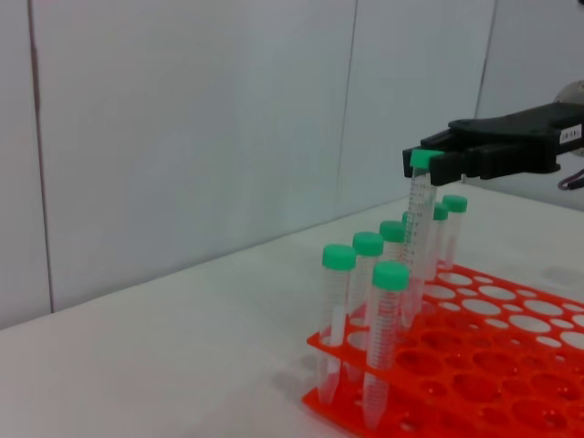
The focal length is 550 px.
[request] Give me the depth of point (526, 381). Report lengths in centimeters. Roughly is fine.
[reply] Around 34 cm.
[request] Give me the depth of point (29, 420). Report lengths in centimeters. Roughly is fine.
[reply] It's roughly 35 cm from the lens.
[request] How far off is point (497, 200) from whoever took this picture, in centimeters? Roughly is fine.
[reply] Around 92 cm.
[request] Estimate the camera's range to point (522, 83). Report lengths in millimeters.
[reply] Depth: 927 mm.
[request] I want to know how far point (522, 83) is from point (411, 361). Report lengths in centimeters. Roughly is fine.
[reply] Just about 72 cm.
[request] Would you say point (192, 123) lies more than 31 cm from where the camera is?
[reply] Yep
